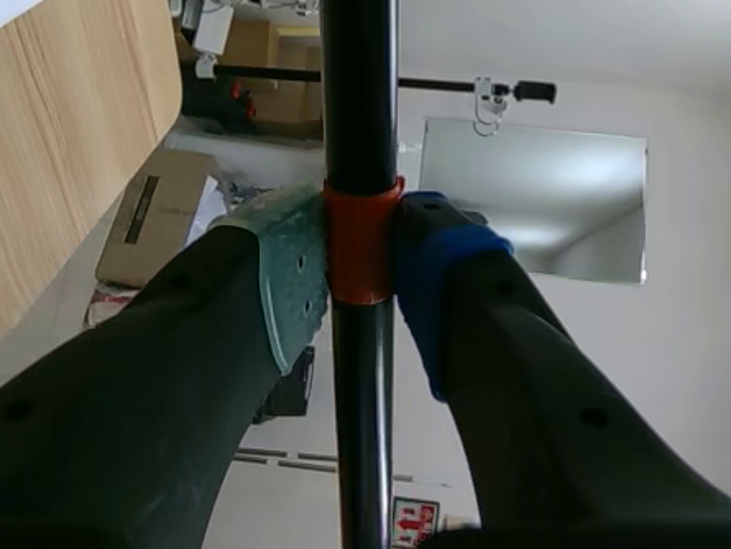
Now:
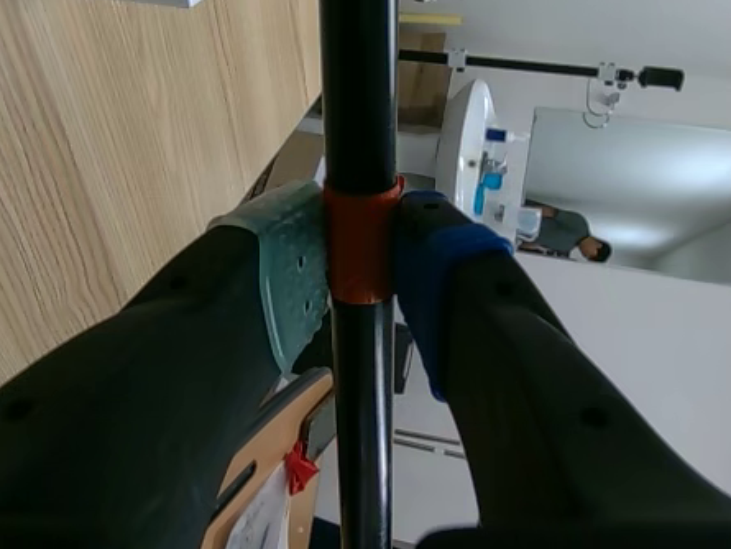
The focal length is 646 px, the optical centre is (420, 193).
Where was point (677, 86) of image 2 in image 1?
[551, 99]
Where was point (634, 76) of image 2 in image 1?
[509, 90]
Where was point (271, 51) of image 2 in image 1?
[105, 86]
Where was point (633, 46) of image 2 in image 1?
[517, 56]
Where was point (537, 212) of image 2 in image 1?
hidden
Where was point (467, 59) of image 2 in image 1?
hidden
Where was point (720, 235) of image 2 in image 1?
[607, 235]
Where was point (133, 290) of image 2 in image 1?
out of view
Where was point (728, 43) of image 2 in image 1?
[605, 51]
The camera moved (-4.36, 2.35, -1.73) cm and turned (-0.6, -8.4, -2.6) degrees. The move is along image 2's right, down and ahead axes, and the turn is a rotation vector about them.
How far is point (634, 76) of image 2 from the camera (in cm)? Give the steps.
Match in image 1: (509, 90)
Lens distortion: small
With the camera's turn undone = (509, 90) rotated by (0.6, 8.4, 2.6) degrees = (613, 86)
Parallax in x = 613 - 634 = -21 px
Pixels from centre = 613 - 420 = 193 px
Depth = (focal length * move right - pixels from centre * move ahead) / parallax = (646 * (-4.36) - 193 * (-1.73)) / (-21) = (-2816.56 - (-333.89)) / (-21) = -2482.67 / (-21) = 118.2 cm
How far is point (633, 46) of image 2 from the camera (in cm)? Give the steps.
Match in image 1: (517, 56)
Lens distortion: small
With the camera's turn undone = (517, 56) rotated by (0.6, 8.4, 2.6) degrees = (624, 51)
Parallax in x = 624 - 633 = -9 px, too small to triangulate
Depth ~ 247.1 cm
